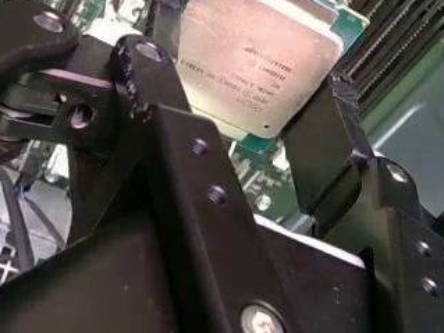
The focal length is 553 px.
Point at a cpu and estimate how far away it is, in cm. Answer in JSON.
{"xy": [261, 49], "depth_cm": 14.4}
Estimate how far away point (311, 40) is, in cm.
14.3
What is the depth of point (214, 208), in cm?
7.7
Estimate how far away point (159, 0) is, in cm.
13.9
